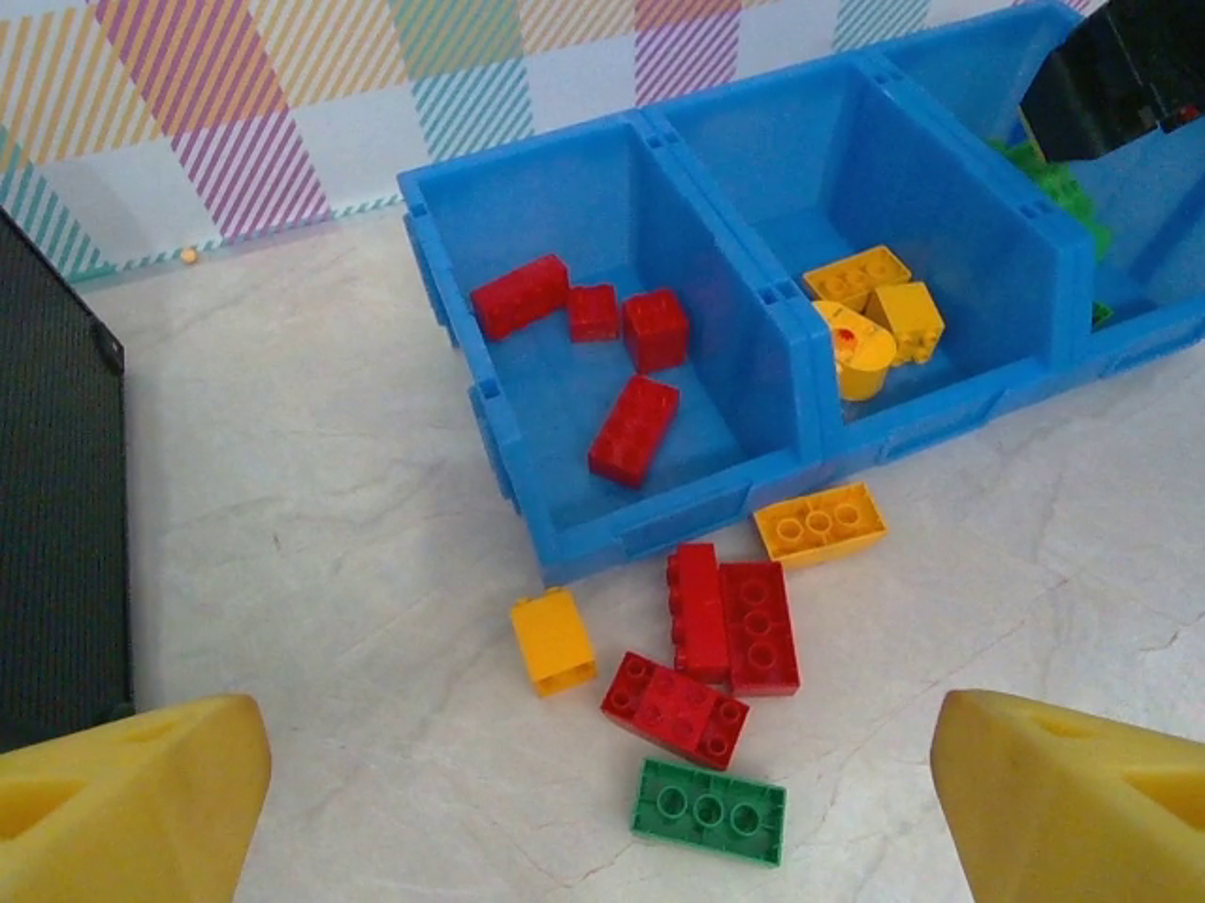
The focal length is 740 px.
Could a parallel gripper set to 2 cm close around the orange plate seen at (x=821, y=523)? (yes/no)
No.
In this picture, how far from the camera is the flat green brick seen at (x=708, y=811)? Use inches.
About 12.7 in.
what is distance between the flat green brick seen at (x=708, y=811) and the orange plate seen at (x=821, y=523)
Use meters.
About 0.157 m.
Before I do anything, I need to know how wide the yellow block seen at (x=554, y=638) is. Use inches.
About 1.3 in.
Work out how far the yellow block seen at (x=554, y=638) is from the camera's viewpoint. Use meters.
About 0.353 m.
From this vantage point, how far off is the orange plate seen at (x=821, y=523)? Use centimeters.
About 39.5 cm.
